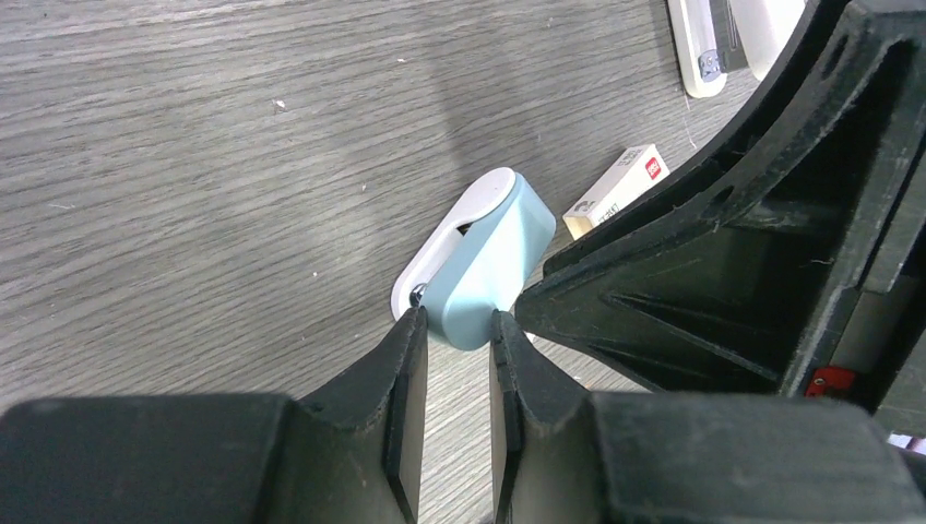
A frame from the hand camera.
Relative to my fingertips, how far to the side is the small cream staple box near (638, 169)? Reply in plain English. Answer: 8.0 cm right to line up with the small cream staple box.
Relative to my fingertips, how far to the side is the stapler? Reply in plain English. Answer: 0.4 cm right to line up with the stapler.
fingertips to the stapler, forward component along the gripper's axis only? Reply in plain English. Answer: I'd say 0.8 cm.
